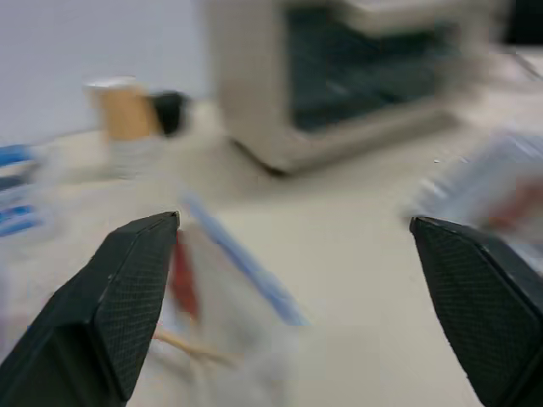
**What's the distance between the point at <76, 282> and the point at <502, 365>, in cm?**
8.3cm

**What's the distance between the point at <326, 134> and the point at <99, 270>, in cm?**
32.5cm

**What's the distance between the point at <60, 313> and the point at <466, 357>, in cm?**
8.4cm

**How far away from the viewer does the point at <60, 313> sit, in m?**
0.058m

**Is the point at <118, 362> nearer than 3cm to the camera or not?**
No

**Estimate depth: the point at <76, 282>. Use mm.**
63mm

